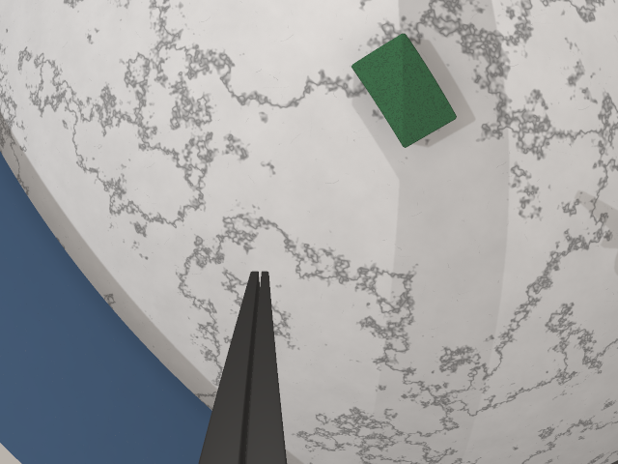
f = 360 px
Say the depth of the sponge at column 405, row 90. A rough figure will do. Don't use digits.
three hundred two millimetres
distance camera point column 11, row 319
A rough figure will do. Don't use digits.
three hundred eighty-eight millimetres
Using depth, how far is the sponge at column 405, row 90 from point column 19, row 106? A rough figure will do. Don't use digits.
five hundred eighty-eight millimetres
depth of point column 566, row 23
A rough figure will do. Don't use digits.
two hundred fifty-nine millimetres
